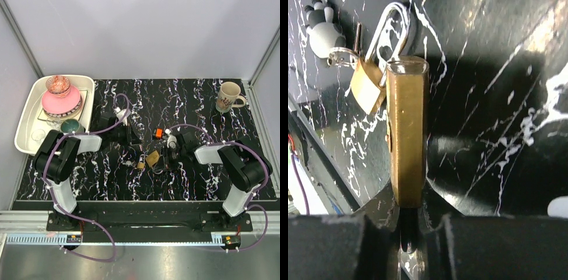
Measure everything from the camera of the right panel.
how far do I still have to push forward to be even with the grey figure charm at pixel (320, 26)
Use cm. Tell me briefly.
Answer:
That'd be 9.2 cm.
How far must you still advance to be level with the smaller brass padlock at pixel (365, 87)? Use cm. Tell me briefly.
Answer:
4.5 cm more.
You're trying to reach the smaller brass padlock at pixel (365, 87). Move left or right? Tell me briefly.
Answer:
Left for the smaller brass padlock at pixel (365, 87).
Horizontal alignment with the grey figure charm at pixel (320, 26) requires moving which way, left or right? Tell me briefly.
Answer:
Left, judging by the image.
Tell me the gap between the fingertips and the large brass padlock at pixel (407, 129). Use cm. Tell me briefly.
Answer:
Distance is 7.9 cm.
